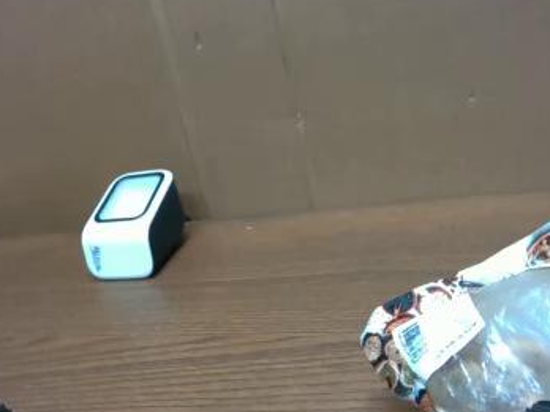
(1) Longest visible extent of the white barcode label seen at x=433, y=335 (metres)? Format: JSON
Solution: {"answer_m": 0.046}
